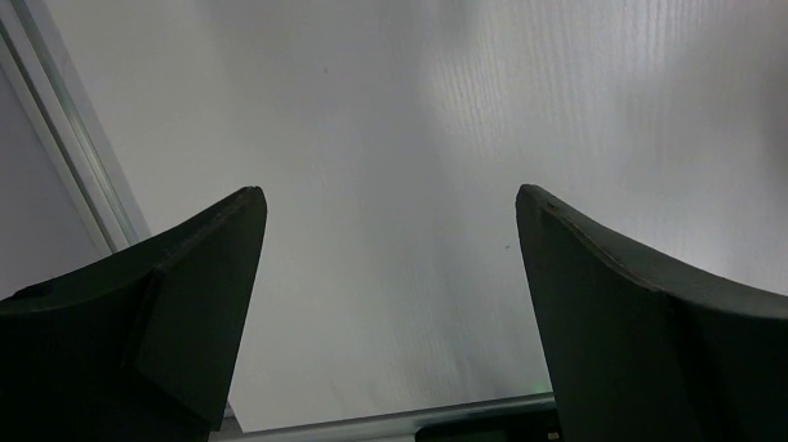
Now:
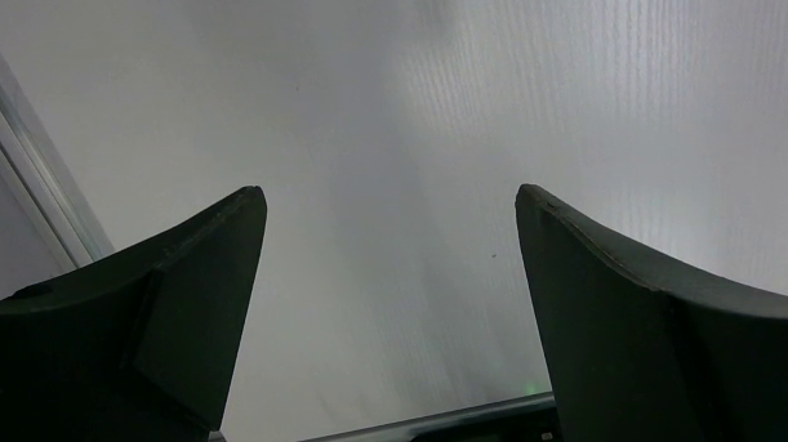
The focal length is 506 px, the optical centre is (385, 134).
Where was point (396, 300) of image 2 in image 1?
[409, 287]
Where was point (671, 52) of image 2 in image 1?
[689, 51]
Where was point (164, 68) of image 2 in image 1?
[201, 47]
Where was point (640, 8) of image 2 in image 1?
[659, 7]
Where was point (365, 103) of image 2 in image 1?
[389, 89]
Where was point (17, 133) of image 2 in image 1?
[61, 104]
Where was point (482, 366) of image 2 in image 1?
[492, 360]
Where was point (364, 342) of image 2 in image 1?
[376, 328]
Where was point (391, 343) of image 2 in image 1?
[402, 331]
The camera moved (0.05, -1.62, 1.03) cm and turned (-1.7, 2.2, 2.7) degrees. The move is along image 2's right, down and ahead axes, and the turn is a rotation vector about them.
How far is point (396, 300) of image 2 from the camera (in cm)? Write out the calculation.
In image 1: (409, 287)
Lens distortion: small
Corrected for the turn = (409, 287) rotated by (1.7, -2.2, -2.7) degrees = (396, 270)
Shift in y = 270 - 300 = -30 px
Pixels from centre = 270 - 134 = 136 px
Depth = (focal length · move down - pixels from centre · move ahead) / shift = (506 · (-1.62) - 136 · 1.03) / (-30) = (-819.72 - 140.08) / (-30) = -959.8 / (-30) = 32.0 cm
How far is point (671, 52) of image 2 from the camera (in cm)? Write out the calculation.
In image 1: (689, 51)
Lens distortion: small
Corrected for the turn = (689, 51) rotated by (1.7, -2.2, -2.7) degrees = (660, 24)
Shift in y = 24 - 52 = -28 px
Pixels from centre = 24 - 134 = -110 px
Depth = (focal length · move down - pixels from centre · move ahead) / shift = (506 · (-1.62) - (-110) · 1.03) / (-28) = (-819.72 - (-113.3)) / (-28) = -706.42 / (-28) = 25.2 cm
